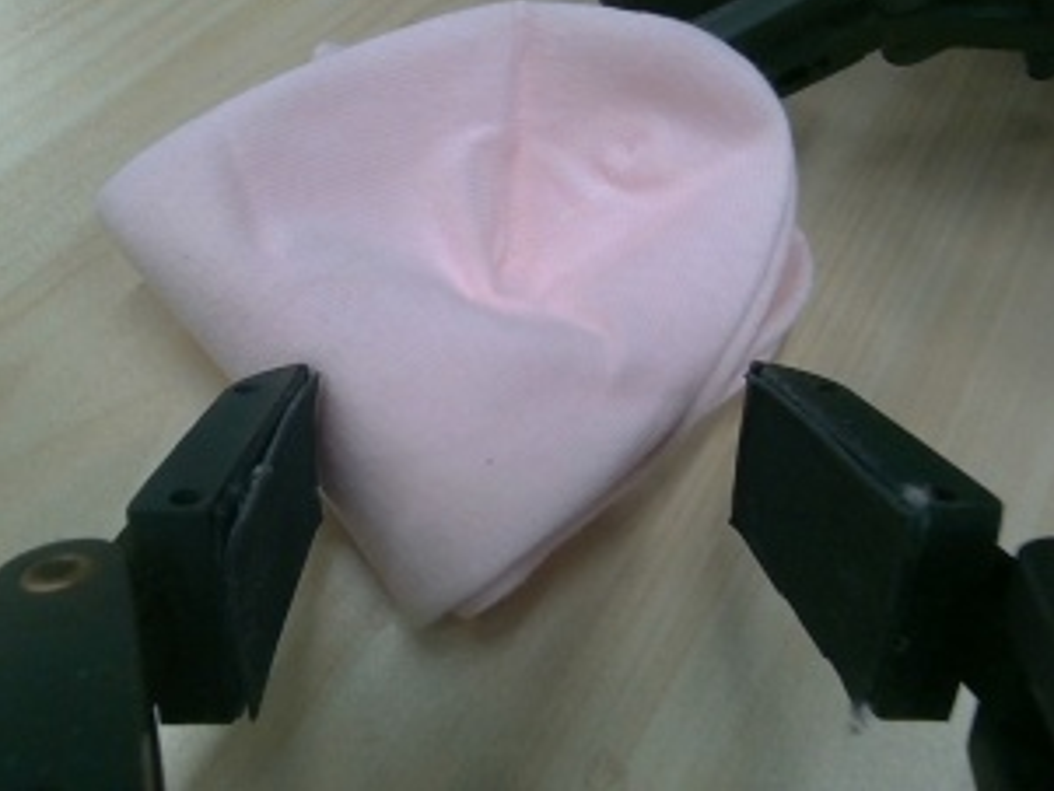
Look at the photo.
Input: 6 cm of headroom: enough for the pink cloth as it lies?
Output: Yep.
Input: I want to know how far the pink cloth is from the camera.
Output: 12.1 cm.
